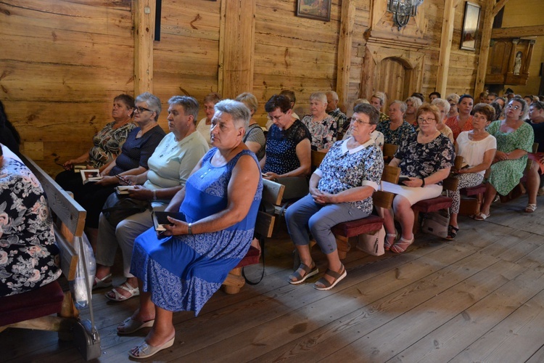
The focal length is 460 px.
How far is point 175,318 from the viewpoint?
2617mm

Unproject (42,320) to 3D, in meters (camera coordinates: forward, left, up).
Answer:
(2.18, 1.09, -0.66)

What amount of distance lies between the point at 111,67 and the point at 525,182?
198 inches

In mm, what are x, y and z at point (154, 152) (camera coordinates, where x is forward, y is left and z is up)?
(3234, 832, 202)

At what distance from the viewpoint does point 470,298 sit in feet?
9.87

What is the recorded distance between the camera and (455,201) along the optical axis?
4.32 metres

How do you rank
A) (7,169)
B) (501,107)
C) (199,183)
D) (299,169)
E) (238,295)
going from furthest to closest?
(501,107)
(299,169)
(238,295)
(199,183)
(7,169)

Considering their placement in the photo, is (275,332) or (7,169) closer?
(7,169)

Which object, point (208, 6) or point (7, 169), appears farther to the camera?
point (208, 6)

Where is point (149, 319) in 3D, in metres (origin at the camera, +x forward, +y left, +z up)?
(2.47, 0.66, -0.75)

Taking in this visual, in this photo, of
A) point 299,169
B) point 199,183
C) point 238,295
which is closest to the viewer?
point 199,183

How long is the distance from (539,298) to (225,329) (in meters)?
2.11

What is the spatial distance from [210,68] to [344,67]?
222cm

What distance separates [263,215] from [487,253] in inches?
88.8

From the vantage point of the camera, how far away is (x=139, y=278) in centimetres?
232

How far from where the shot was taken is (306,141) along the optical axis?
3783 millimetres

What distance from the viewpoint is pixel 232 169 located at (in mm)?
2316

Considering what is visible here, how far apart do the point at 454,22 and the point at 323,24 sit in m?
3.38

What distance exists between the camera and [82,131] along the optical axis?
14.4ft

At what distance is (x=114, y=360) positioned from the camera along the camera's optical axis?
220 cm

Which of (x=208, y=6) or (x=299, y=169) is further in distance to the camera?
(x=208, y=6)

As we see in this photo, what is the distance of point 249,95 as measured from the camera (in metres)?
4.35

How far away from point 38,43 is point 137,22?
93cm
